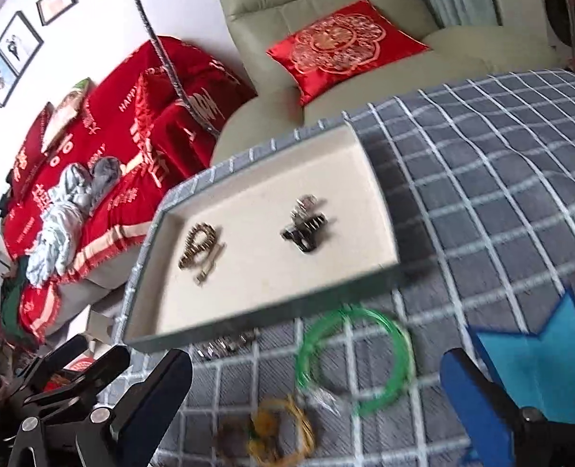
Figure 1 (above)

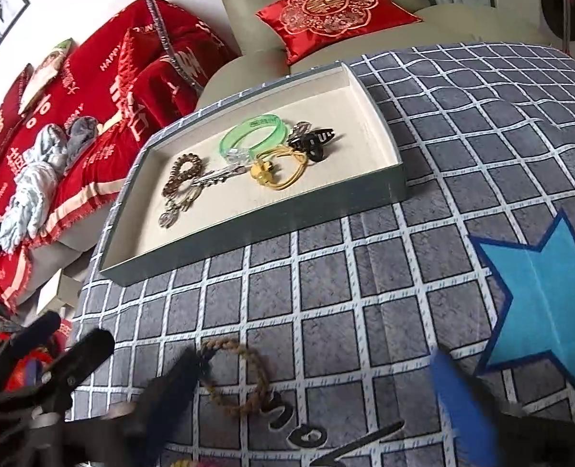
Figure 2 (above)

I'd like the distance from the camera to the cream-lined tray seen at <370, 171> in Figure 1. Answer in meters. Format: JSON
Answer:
{"answer_m": 0.246}
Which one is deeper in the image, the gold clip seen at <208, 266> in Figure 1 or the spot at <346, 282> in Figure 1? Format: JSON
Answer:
{"answer": "gold clip seen at <208, 266> in Figure 1"}
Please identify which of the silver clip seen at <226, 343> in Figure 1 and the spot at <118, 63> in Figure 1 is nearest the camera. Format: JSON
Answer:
{"answer": "silver clip seen at <226, 343> in Figure 1"}
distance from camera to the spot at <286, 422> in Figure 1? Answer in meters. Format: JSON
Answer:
{"answer_m": 0.171}
